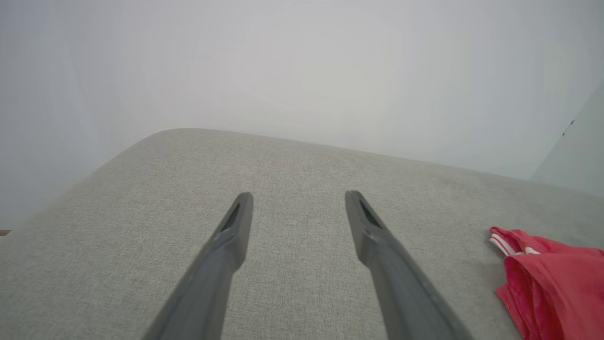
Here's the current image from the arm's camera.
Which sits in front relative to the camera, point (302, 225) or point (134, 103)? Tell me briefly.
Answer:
Point (302, 225) is in front.
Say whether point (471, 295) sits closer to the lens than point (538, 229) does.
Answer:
yes
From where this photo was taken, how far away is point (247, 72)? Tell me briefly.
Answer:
Approximately 0.570 meters.
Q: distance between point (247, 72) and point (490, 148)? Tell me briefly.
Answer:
The distance is about 0.705 meters.
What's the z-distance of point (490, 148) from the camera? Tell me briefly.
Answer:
0.654 meters or so.
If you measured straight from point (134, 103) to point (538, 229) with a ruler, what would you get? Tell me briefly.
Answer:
approx 0.881 meters
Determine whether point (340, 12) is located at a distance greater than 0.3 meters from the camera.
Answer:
yes
